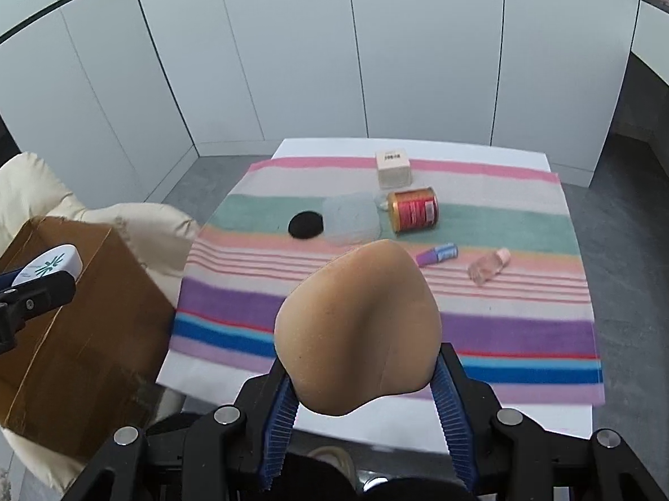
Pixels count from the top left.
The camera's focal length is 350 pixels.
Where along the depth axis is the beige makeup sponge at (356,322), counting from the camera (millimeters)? Approx. 95 mm.
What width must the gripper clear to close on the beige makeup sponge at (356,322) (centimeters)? Approx. 5.0 cm.
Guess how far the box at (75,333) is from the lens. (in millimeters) Approx. 290 mm.
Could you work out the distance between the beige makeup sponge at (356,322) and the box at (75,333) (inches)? Approx. 15.3 in.
